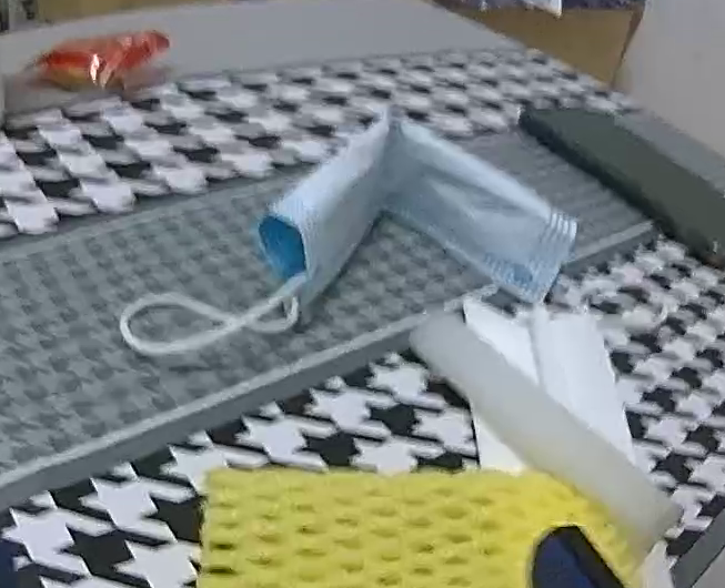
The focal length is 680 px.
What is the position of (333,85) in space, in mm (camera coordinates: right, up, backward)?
(-16, 134, -426)

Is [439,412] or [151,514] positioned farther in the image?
[439,412]

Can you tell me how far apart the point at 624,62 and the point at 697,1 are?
0.646 ft

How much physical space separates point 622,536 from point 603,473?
0.064 feet

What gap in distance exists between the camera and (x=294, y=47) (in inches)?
18.73

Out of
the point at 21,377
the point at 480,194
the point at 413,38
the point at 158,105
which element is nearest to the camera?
the point at 21,377

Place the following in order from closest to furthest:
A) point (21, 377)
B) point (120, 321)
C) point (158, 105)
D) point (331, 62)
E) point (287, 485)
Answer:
point (287, 485) < point (21, 377) < point (120, 321) < point (158, 105) < point (331, 62)

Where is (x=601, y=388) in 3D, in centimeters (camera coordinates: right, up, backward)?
(8.5, -3.2, -23.1)

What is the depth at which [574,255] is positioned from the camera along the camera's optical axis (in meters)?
0.311

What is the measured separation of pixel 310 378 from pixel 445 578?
8.5 cm

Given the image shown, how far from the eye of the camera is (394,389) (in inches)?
8.71

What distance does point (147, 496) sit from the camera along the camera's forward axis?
0.565ft

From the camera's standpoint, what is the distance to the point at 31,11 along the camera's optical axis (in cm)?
216.7

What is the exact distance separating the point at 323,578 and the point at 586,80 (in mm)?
518

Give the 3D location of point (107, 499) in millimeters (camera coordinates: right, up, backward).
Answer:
(-68, -55, -168)

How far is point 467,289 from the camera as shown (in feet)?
0.895

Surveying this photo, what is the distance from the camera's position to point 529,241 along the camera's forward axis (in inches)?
10.53

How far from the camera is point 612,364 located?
254 millimetres

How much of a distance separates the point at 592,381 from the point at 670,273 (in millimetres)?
119

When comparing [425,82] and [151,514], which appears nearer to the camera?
[151,514]

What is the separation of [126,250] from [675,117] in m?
1.139

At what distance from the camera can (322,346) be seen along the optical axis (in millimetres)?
231

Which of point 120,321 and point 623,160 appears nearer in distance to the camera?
point 120,321
